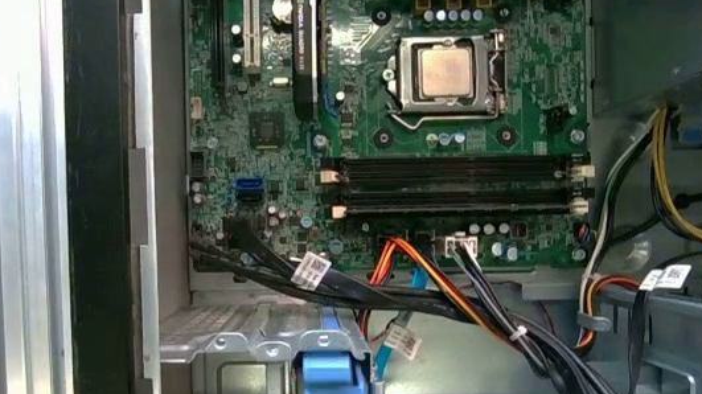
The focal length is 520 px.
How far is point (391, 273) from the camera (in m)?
0.304
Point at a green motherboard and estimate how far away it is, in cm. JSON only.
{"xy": [389, 72], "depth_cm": 31.9}
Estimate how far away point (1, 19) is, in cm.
33.8
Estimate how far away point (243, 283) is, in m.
0.332
